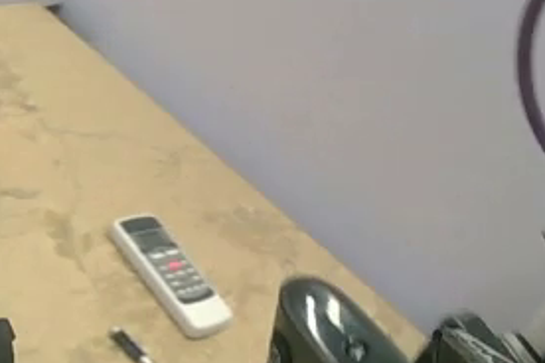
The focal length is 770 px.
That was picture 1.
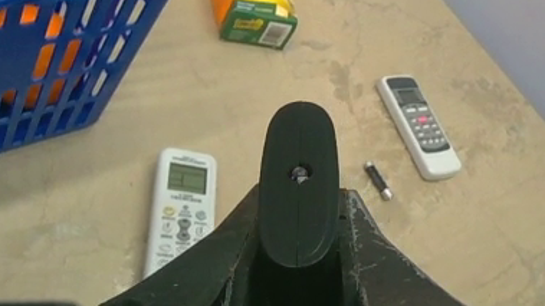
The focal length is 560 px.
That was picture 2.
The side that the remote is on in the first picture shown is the left.
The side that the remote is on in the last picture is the right.
